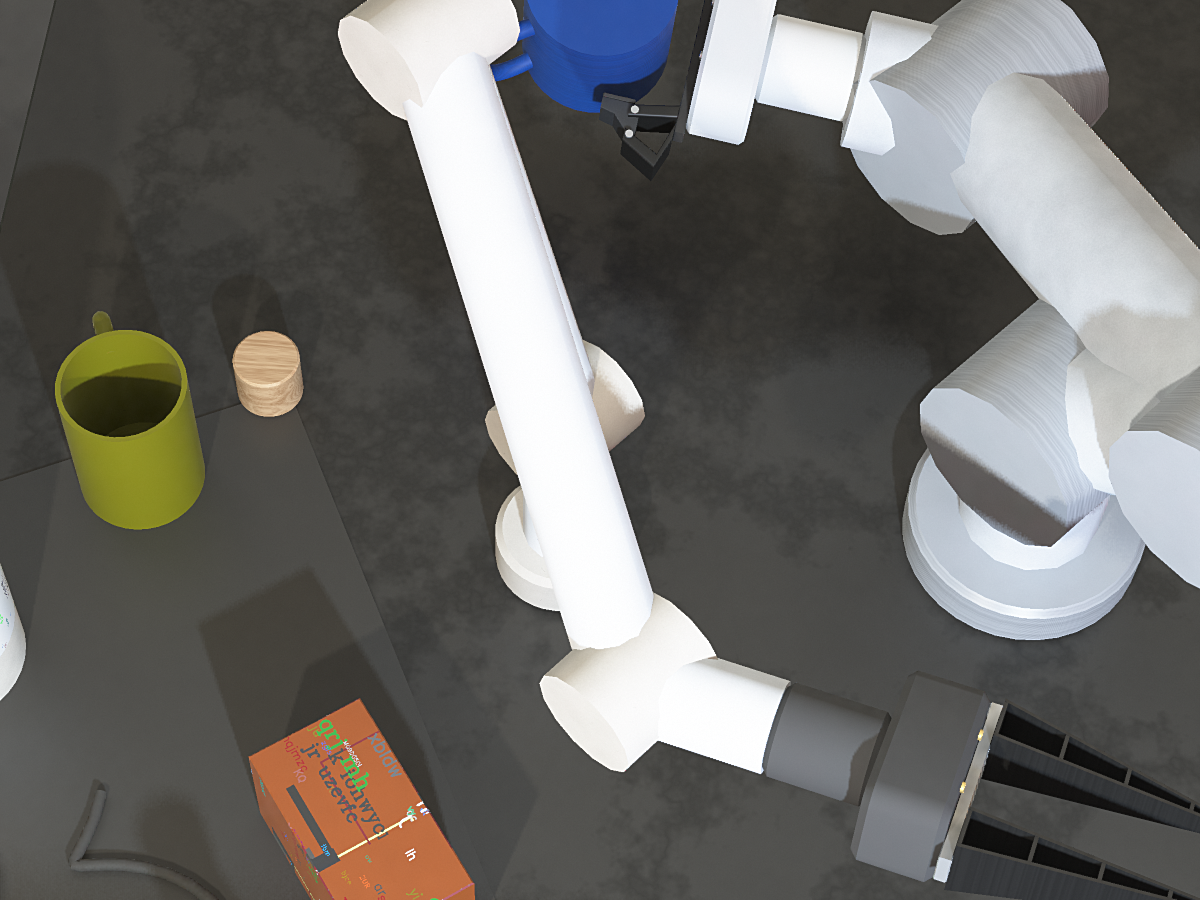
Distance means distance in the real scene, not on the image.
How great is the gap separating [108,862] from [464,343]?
0.385 m

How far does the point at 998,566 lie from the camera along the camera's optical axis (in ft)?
5.016

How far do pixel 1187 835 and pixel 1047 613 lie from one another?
0.143 meters

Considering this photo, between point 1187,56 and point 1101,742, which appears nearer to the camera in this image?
point 1101,742

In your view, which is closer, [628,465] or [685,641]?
[685,641]

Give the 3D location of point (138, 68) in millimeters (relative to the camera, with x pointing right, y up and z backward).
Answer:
(-296, 244, -1733)

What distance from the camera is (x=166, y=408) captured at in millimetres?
1575

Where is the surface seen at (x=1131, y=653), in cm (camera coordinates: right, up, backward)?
(30.3, -11.6, -154.3)

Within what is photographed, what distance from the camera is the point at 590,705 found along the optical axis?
1213 mm

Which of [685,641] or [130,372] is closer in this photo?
[685,641]

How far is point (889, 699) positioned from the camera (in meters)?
1.524

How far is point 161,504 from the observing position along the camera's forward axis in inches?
60.87

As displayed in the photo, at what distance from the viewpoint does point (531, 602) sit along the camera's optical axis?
154.1 centimetres

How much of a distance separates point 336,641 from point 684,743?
35.6 centimetres

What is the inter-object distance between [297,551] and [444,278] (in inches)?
8.15

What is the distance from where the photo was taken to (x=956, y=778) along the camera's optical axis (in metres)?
1.189

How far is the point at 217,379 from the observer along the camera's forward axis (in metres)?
1.618
